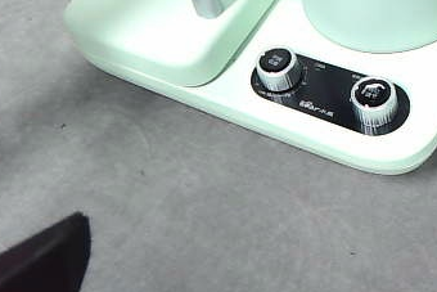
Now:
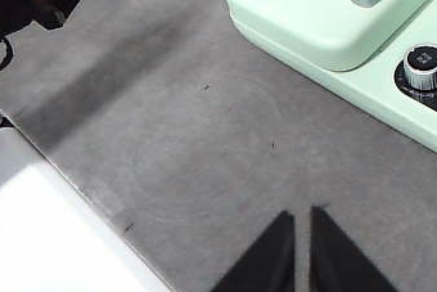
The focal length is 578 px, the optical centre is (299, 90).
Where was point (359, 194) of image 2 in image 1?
[236, 205]
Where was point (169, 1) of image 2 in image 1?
[10, 42]
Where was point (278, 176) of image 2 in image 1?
[152, 204]
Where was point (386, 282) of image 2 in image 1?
on the gripper
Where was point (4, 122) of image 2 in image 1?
out of view
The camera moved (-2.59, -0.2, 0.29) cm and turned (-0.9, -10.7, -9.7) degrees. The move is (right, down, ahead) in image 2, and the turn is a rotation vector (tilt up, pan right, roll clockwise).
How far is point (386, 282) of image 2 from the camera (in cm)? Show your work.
In image 1: it moves with the camera, so can't triangulate
Estimated depth ≈ 9.1 cm
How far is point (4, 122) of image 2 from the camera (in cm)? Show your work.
In image 1: out of view, so can't triangulate
Estimated depth ≈ 63.7 cm
